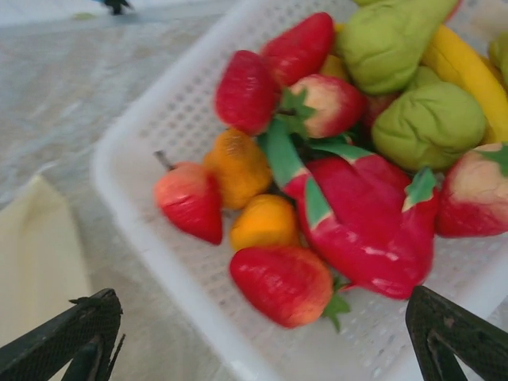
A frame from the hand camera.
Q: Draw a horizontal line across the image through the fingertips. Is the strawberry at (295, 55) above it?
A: yes
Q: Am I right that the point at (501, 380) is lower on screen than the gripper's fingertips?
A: yes
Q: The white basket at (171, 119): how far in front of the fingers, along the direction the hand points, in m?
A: approximately 0.193 m
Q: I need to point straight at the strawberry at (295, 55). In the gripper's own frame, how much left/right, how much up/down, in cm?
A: 2.5 cm right and 6.3 cm up
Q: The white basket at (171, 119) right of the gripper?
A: no
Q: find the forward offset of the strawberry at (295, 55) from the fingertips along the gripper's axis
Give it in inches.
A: approximately 7.5 in
